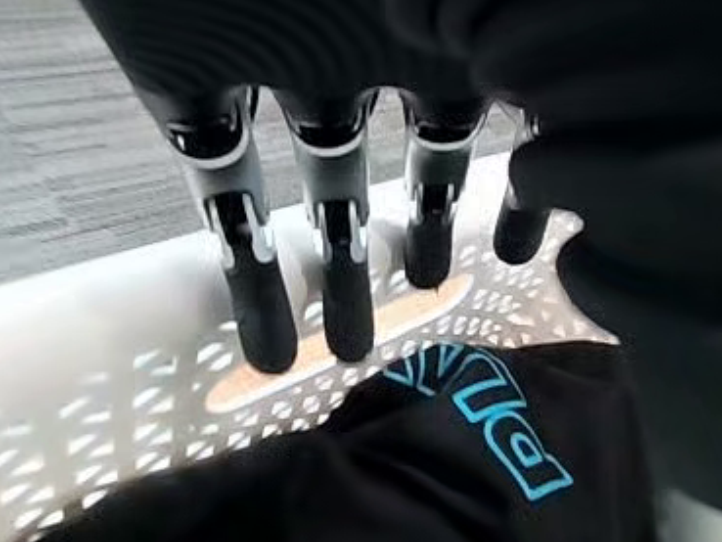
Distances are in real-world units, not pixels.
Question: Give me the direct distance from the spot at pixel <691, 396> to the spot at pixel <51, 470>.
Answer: about 18.8 cm

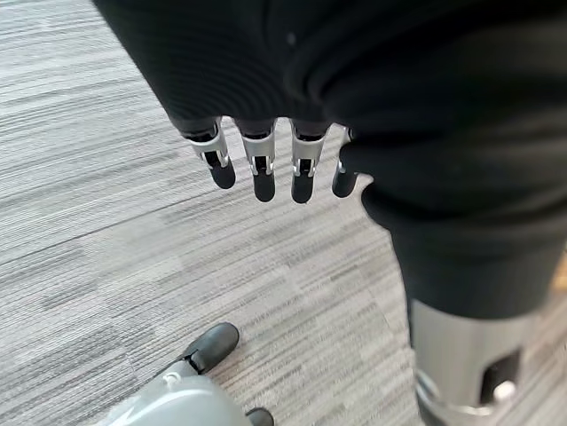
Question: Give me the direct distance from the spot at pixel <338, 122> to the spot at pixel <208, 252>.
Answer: about 55.7 cm

